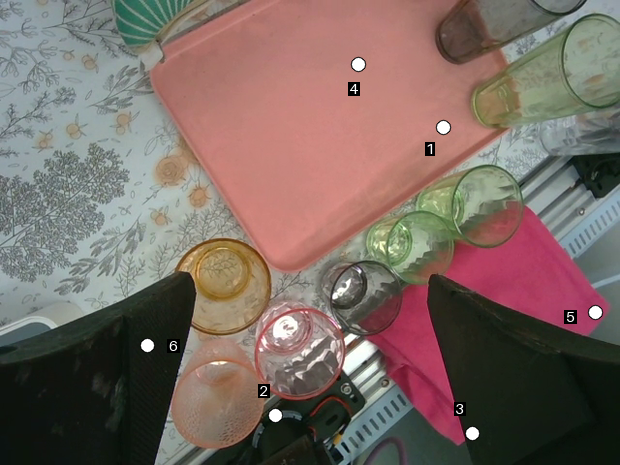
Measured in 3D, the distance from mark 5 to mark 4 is 41 cm.
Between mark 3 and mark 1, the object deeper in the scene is mark 1.
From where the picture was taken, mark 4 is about 43 cm away.
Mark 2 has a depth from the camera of 42 cm.
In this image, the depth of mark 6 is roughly 11 cm.
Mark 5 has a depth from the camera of 46 cm.
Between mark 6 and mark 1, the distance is 44 cm.
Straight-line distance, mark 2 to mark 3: 36 cm.
